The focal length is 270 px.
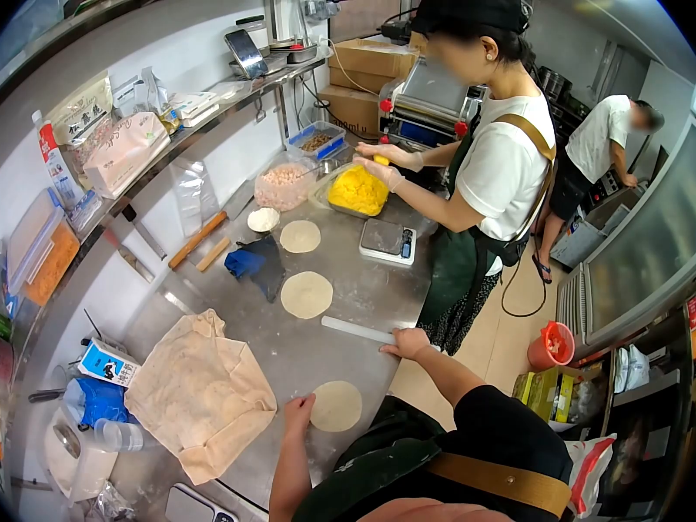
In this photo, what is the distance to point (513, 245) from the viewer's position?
67.0cm

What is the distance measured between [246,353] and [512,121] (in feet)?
2.64

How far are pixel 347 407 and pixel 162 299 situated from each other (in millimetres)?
681

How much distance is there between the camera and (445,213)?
606mm

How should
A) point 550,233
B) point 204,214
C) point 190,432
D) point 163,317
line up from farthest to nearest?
point 550,233 → point 204,214 → point 163,317 → point 190,432

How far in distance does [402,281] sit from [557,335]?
133.0cm

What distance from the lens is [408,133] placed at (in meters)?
1.02

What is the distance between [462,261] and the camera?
2.295ft

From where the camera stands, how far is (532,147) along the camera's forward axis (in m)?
0.36

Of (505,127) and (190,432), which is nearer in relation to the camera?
(505,127)

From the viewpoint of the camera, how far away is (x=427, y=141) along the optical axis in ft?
3.28

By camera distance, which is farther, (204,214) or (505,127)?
(204,214)

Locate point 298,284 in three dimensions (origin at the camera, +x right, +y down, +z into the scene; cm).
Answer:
(-14.5, 6.9, 77.2)

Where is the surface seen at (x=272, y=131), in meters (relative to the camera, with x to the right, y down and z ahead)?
(-0.316, -0.548, 1.003)

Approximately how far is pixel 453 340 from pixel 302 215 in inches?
32.56

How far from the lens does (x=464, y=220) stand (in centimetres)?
58.7

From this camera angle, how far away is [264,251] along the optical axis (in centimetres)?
80.1

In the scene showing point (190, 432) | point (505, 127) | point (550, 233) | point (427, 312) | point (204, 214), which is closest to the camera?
point (505, 127)

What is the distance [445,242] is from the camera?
72.6 centimetres

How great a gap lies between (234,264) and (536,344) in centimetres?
164.6

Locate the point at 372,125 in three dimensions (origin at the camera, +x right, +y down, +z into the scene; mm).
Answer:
(127, -684, 1229)

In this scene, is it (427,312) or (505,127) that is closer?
(505,127)

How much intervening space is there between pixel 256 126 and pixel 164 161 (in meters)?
0.59
